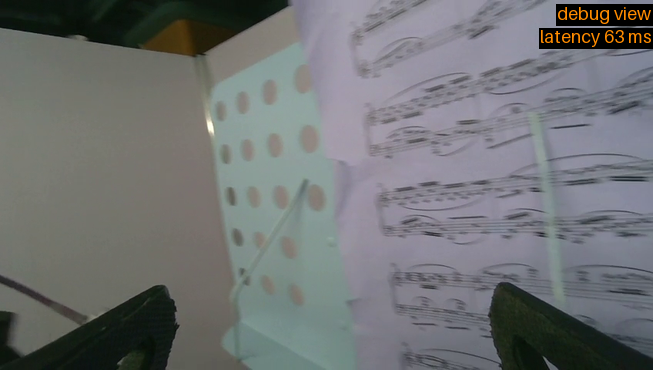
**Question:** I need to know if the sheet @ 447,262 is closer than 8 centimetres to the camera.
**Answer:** no

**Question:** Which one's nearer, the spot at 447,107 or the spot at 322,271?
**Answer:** the spot at 447,107

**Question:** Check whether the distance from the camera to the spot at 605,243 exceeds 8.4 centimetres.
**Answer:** yes

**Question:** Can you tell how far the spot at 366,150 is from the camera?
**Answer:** 19.7 centimetres

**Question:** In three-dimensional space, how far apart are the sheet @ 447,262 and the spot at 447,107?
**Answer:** 7.8 centimetres

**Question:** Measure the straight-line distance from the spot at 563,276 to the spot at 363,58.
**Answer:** 14.2 centimetres

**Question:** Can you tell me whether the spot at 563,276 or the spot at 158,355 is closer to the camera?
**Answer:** the spot at 158,355

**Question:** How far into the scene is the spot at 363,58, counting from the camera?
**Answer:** 18.6 centimetres

